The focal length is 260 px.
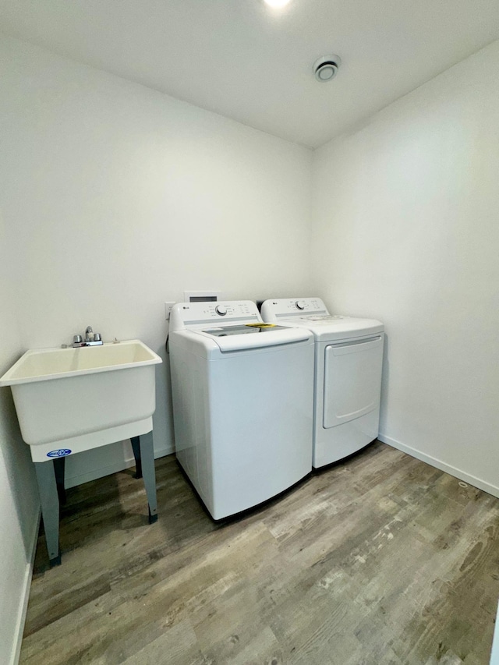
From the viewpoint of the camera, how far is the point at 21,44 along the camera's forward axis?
4.00 ft

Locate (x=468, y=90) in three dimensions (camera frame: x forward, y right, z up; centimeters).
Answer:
(135, 113, 125)

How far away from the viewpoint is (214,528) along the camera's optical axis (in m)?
1.24

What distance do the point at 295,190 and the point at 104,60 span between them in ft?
4.70

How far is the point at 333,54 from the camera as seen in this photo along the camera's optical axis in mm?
1316

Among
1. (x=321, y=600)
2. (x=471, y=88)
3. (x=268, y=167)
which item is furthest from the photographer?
(x=268, y=167)

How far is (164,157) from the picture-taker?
5.26ft

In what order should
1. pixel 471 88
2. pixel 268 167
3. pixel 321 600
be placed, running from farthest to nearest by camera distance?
pixel 268 167, pixel 471 88, pixel 321 600

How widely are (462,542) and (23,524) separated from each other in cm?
187

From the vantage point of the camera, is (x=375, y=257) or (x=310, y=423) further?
(x=375, y=257)

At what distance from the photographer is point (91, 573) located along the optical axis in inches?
41.3

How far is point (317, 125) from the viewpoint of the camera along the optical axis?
74.5 inches

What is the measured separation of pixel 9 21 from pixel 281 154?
1607 millimetres

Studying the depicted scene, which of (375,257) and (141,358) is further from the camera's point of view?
(375,257)

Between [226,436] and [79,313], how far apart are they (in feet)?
3.47

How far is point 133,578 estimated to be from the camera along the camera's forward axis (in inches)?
40.3

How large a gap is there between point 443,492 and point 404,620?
31.4 inches

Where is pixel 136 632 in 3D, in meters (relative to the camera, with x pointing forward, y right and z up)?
(0.86, -0.37, -0.99)

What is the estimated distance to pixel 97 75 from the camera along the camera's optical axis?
4.56ft

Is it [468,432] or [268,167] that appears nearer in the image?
[468,432]

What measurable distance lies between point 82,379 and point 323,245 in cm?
200

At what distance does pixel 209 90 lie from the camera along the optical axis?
1.55 metres

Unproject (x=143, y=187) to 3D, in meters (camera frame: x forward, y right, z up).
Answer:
(1.56, -0.63, 0.87)
